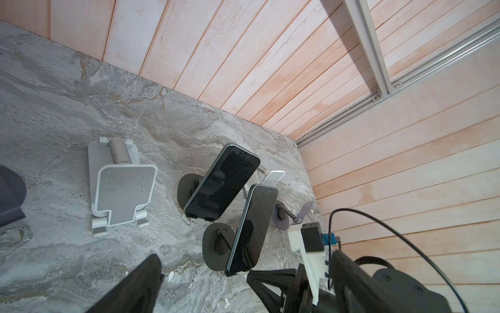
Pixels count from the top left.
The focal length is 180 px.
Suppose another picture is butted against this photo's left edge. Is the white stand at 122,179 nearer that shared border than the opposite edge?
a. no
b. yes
b.
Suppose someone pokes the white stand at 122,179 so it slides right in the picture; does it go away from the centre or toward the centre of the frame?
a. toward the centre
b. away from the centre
a.
